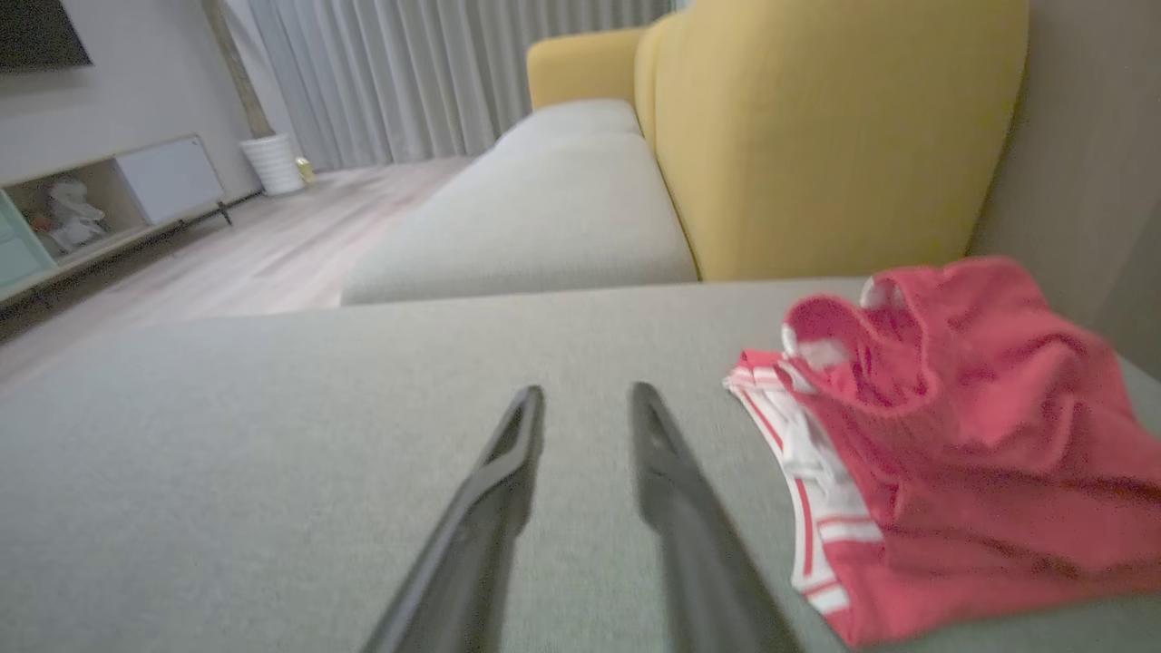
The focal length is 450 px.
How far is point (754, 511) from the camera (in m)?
0.23
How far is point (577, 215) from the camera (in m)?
0.74
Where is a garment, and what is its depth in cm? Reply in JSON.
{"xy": [953, 454], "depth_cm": 17.4}
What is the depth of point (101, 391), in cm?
41.7
